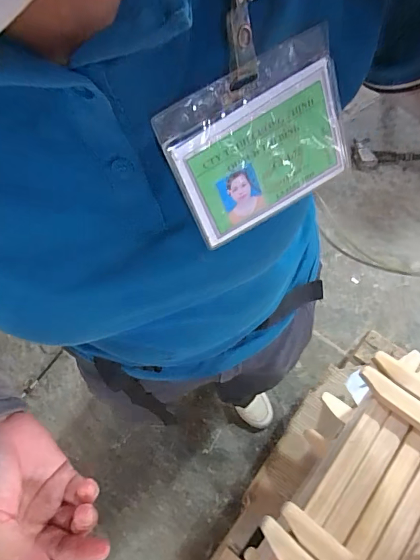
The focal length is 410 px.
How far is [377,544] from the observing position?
0.679 m

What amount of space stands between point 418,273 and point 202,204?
1.385 metres

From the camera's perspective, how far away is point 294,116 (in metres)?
0.218

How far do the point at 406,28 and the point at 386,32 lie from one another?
0.010 m

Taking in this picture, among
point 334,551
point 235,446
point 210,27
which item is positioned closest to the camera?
point 210,27

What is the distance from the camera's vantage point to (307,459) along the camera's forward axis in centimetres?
106.3

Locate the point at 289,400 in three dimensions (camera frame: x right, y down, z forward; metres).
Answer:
(0.239, 0.364, 1.249)

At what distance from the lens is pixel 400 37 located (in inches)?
8.45

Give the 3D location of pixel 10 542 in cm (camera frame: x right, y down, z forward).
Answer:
(-11.8, 15.5, 24.4)

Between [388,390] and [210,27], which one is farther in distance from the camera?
[388,390]

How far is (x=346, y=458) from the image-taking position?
742 millimetres

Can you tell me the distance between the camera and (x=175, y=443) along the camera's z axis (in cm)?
121.1

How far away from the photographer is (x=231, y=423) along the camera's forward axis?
1.230 m

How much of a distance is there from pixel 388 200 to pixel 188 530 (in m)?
1.225

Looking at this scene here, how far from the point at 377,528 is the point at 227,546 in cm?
46.2

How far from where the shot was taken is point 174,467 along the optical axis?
46.49 inches

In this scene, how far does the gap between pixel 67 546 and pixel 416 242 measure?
148.4cm

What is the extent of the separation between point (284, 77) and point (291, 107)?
0.050 feet

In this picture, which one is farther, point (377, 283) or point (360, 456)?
point (377, 283)

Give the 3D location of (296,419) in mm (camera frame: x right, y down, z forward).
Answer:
(231, 373, 1104)

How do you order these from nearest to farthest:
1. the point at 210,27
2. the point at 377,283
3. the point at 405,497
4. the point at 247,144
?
the point at 210,27 < the point at 247,144 < the point at 405,497 < the point at 377,283

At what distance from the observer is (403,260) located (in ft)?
4.643
